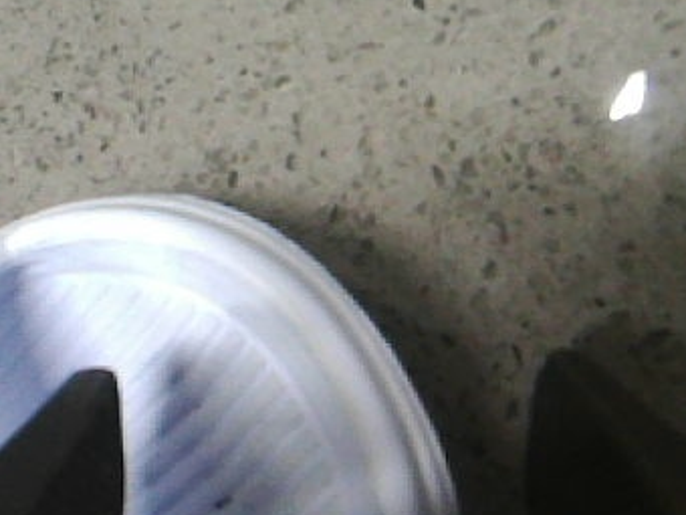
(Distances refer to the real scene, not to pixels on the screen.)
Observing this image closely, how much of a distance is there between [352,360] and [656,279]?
4.3 cm

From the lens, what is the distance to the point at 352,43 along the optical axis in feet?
0.53

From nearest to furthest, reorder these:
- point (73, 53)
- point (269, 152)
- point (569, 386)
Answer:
point (569, 386), point (269, 152), point (73, 53)

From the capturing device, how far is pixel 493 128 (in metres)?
0.15

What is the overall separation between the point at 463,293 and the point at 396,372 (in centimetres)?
2.2

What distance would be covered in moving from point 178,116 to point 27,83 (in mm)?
36

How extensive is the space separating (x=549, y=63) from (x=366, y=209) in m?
0.04

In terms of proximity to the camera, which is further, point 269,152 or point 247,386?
point 269,152

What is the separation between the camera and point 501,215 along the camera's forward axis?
0.14 m

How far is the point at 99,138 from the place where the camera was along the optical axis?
17.4 centimetres

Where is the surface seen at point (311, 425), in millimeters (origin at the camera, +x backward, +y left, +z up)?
(-125, 4, -21)

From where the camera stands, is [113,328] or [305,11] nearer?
[113,328]

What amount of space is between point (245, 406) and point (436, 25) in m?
0.07

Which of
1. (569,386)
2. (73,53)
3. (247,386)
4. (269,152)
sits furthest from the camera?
(73,53)

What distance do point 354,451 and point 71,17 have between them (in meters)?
0.11

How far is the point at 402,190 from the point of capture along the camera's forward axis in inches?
5.91

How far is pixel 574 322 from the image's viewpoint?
0.14 metres

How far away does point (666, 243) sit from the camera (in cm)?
13.4

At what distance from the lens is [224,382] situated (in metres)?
0.13

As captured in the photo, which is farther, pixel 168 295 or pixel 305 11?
pixel 305 11

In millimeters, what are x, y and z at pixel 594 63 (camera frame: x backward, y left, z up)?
(-144, -37, 28)

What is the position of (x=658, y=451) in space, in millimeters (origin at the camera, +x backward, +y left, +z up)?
(-92, -28, -17)

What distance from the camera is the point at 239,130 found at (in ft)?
0.54
